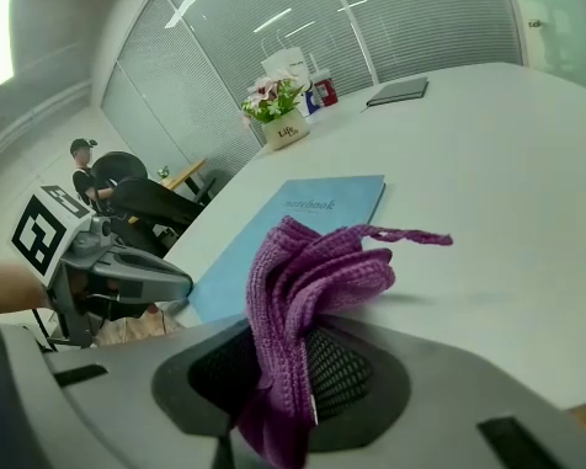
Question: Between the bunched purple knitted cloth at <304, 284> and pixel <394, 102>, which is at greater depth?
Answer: Pixel <394, 102> is farther.

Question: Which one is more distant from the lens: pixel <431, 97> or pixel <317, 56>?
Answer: Pixel <317, 56> is the more distant one.

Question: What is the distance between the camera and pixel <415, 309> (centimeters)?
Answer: Roughly 9.8 cm.

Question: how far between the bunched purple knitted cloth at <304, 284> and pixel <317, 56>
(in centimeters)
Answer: I'd say 158.0 cm.

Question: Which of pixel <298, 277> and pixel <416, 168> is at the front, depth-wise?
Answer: Pixel <298, 277>, it seems.

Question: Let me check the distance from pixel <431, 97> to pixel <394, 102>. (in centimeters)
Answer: roughly 9.4 cm

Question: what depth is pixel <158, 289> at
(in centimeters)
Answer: It's 16.4 cm away.

